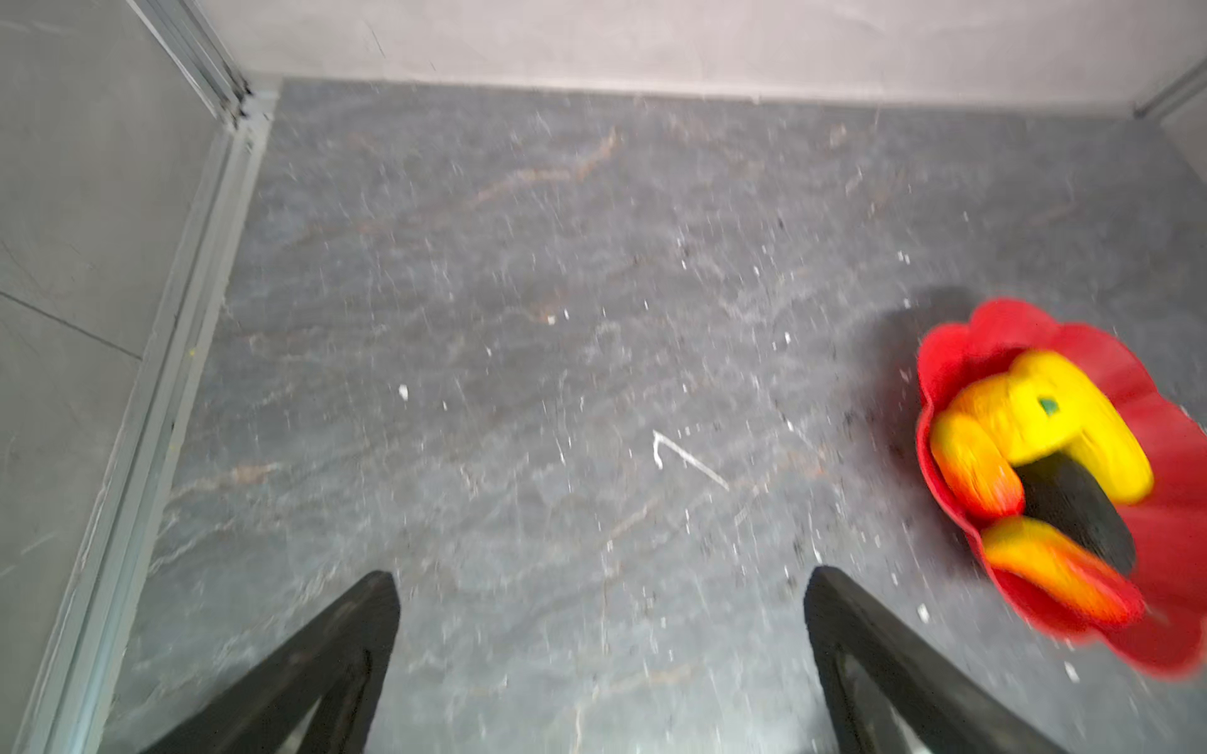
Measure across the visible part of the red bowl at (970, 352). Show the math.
Physical size ≈ 24.5 cm
Edge pixels: (1061, 323), (1061, 638)
Apparent size = 638 - 323 = 315 px
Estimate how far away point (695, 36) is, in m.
0.464
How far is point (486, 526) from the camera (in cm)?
30.2
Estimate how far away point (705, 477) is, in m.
0.330
